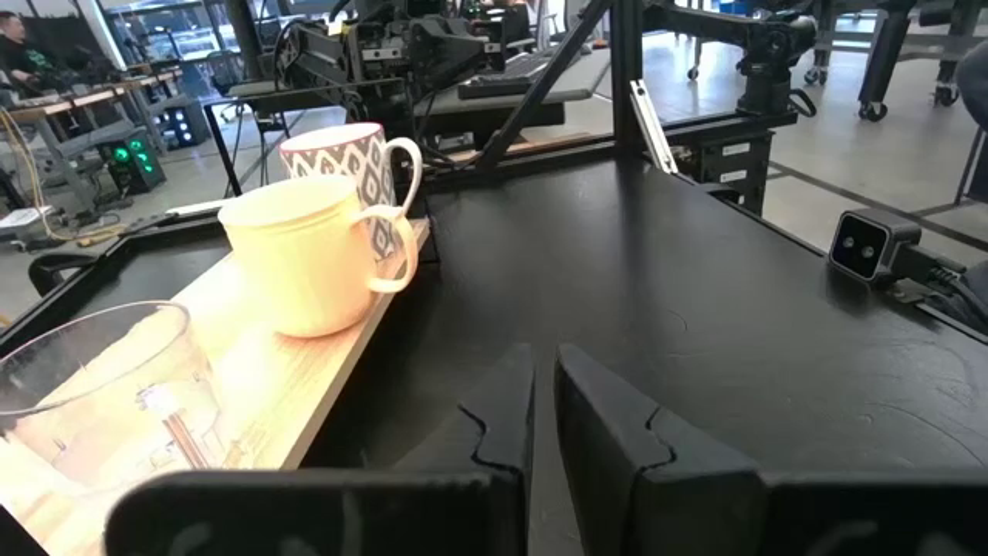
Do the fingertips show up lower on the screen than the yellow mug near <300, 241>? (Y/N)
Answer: Y
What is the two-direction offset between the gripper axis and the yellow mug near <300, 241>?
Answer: left 12.7 cm and down 2.1 cm
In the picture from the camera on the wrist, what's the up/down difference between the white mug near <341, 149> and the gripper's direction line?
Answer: up 2.4 cm
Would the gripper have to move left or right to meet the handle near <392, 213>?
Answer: left
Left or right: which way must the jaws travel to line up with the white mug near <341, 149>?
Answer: left
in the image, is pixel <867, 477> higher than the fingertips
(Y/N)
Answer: N
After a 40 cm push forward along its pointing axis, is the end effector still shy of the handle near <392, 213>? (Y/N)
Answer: N
